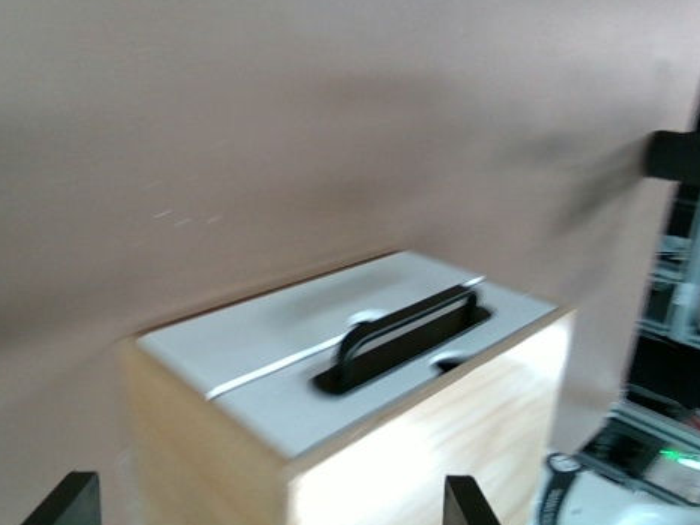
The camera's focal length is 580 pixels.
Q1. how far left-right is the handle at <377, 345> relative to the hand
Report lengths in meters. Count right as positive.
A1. +0.06

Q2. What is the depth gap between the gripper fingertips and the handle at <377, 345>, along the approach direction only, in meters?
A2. 0.25

